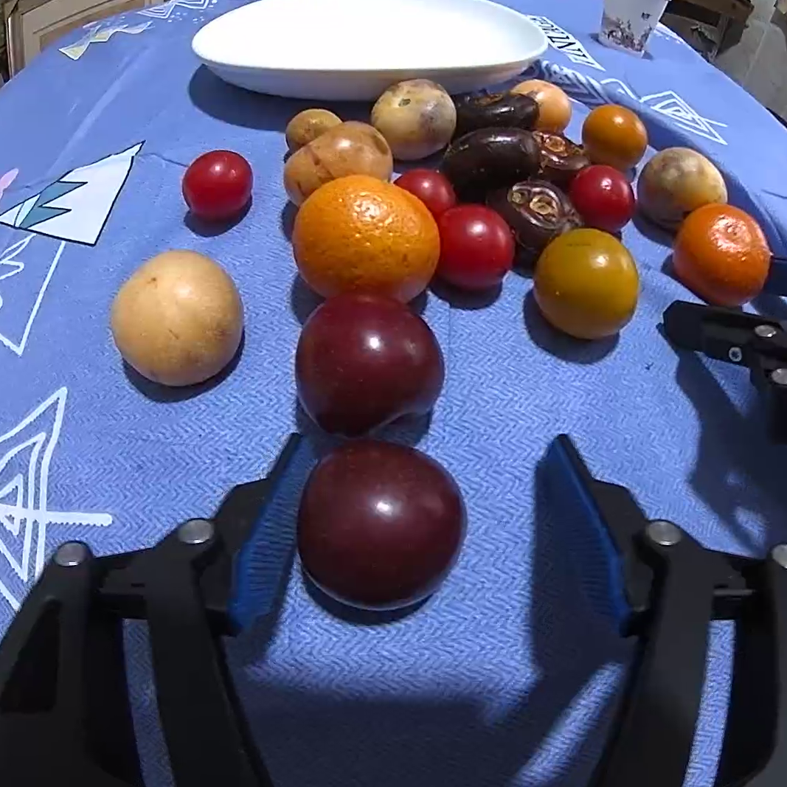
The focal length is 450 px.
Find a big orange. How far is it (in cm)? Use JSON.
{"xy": [363, 236], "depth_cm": 12.7}
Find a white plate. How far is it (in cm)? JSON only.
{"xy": [347, 43], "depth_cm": 29.7}
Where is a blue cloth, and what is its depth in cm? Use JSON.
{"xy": [412, 692], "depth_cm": 8.7}
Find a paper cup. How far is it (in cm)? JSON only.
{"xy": [633, 6], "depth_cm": 33.3}
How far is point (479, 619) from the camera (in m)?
0.10
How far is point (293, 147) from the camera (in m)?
0.20
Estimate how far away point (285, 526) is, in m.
0.09
